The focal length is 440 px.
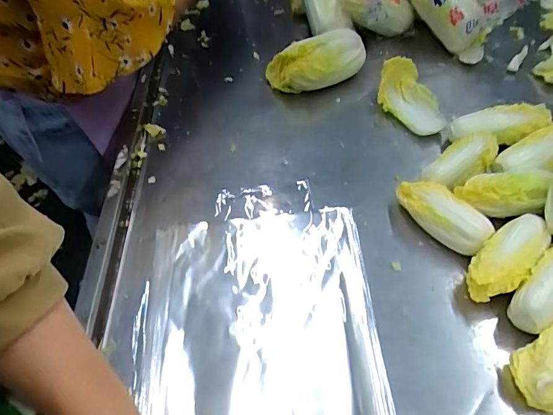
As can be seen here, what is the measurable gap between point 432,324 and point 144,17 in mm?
489

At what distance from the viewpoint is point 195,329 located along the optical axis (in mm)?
457

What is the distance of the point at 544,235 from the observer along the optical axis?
0.449m

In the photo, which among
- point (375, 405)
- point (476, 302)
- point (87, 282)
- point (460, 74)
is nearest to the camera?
point (375, 405)

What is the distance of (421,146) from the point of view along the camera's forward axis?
602 mm

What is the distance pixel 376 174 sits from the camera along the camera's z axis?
22.78 inches

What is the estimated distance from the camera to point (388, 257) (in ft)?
1.647

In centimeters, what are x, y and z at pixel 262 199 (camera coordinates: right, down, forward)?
(-1.8, -1.0, 56.2)

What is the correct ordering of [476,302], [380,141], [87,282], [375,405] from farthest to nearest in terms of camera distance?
[380,141] > [87,282] > [476,302] > [375,405]

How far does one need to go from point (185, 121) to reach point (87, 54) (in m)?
0.168

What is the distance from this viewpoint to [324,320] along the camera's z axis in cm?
45.3

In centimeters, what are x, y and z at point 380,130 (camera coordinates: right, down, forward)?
(15.2, -11.3, 64.3)

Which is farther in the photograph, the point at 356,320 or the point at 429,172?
the point at 429,172

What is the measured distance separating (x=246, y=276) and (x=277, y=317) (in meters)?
0.061

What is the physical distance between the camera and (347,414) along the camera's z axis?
39.3cm

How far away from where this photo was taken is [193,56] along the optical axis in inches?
31.83

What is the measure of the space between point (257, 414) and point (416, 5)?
0.671 metres

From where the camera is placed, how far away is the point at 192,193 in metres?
0.588

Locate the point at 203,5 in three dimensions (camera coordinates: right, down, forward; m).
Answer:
(-0.152, -0.418, 0.914)

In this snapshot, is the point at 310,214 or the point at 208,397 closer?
the point at 208,397

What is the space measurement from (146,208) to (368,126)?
1.116 feet

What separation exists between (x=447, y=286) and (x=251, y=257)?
216 millimetres

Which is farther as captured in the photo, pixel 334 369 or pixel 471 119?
pixel 471 119
